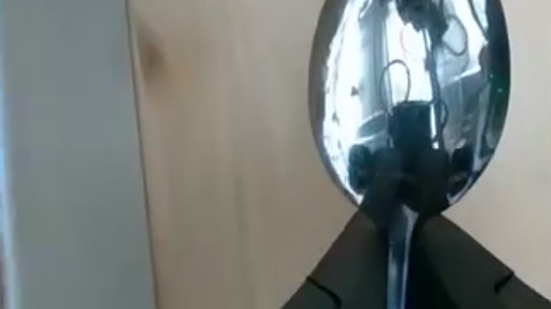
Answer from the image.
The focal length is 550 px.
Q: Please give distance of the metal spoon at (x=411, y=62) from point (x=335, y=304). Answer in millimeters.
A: They're about 48 mm apart.
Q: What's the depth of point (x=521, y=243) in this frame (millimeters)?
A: 162 mm.
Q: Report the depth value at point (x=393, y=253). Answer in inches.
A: I'd say 3.4 in.
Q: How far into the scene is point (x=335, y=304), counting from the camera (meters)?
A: I'd estimate 0.068 m.
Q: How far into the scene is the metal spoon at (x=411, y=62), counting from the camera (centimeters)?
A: Close to 9.6 cm.
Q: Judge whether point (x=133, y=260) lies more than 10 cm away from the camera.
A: Yes.
